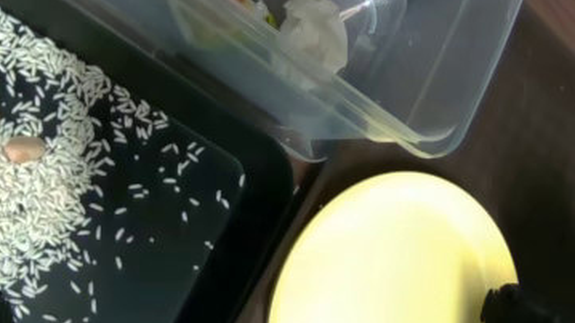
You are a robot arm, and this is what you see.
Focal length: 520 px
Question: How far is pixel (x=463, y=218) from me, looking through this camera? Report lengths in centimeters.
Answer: Pixel (x=463, y=218) sits about 36.5 centimeters away.

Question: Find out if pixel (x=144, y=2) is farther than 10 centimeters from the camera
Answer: yep

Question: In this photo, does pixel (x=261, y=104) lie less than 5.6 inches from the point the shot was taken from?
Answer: nope

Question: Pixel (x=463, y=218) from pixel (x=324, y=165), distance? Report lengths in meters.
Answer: Approximately 0.113 meters.

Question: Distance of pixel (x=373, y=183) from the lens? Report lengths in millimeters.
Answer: Roughly 327 millimeters from the viewpoint.

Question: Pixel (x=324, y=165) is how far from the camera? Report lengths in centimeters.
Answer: I'd estimate 31.9 centimeters.

